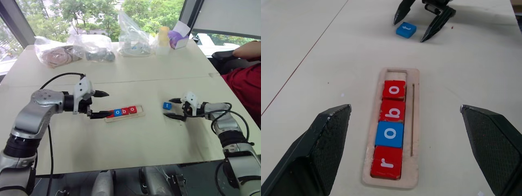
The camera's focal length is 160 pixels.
Out of the spot at pixel (x=265, y=135) and the spot at pixel (x=262, y=47), closest to the camera is the spot at pixel (x=265, y=135).
The image puts the wooden tray at (x=412, y=123) at a depth of 204 mm.
From where the picture was taken, the spot at pixel (x=396, y=137) is about 188 mm away.
Looking at the spot at pixel (x=385, y=120) and the spot at pixel (x=481, y=119), the one further back is the spot at pixel (x=385, y=120).
From where the picture was taken, the spot at pixel (x=371, y=69) is about 263 mm away.
